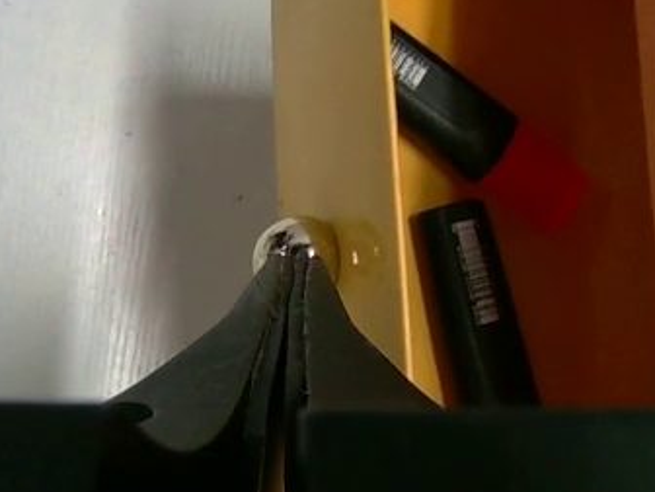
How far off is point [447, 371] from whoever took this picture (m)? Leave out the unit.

0.242

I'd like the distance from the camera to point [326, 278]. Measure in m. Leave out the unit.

0.132

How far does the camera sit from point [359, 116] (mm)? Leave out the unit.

175

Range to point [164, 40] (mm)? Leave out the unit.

325

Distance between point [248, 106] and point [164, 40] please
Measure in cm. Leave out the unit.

4.6

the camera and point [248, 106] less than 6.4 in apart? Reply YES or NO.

NO

